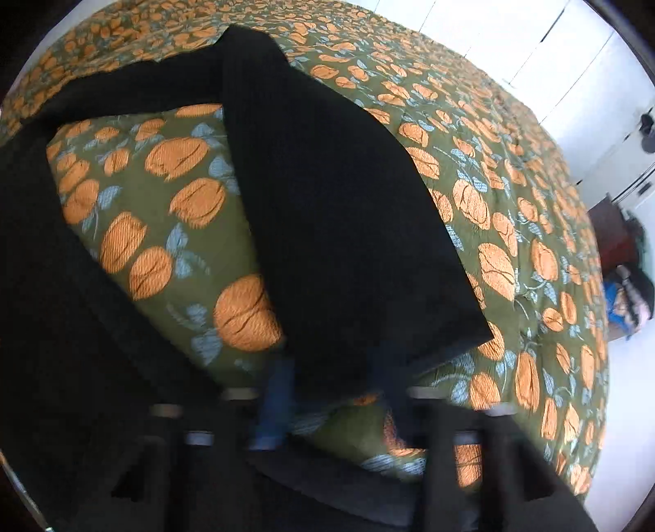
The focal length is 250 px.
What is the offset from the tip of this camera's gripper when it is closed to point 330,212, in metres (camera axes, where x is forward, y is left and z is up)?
(0.003, 0.002, 0.073)

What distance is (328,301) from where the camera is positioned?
4.45 inches

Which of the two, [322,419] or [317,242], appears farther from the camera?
[317,242]

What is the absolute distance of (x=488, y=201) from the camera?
0.189 meters

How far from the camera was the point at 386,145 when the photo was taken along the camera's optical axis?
0.555 ft

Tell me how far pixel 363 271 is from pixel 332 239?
23mm

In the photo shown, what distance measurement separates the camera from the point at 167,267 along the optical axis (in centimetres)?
10.3

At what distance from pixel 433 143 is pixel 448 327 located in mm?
176

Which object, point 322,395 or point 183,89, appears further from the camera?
point 183,89

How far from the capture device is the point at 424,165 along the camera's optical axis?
17.9 cm

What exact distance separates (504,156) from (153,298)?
0.385m

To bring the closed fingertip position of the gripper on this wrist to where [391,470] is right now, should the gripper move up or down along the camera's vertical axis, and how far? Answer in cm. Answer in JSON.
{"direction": "down", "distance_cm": 5.2}

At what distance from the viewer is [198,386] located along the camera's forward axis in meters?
0.084

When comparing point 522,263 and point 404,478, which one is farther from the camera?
point 522,263

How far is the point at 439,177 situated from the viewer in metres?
0.178

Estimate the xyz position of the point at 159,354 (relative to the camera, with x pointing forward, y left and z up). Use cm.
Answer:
(8.3, 7.1, -3.1)

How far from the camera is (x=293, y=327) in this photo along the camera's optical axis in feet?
0.355

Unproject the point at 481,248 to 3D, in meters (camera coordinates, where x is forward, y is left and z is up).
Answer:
(0.163, -0.112, 0.024)

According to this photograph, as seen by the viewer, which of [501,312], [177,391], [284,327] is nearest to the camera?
[177,391]

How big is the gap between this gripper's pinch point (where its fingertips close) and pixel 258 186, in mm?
99

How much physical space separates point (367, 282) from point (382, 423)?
0.219ft

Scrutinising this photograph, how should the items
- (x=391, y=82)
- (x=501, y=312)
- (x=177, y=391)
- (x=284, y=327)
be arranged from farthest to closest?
(x=391, y=82)
(x=501, y=312)
(x=284, y=327)
(x=177, y=391)

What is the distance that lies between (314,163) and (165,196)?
0.093 metres

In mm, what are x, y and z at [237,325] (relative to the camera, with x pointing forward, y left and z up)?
(104, 41, -20)

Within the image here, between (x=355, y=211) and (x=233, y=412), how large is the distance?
114mm

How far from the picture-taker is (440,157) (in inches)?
7.51

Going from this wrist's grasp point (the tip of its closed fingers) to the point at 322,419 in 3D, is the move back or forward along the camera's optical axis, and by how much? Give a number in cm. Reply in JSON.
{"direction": "back", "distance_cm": 3.2}
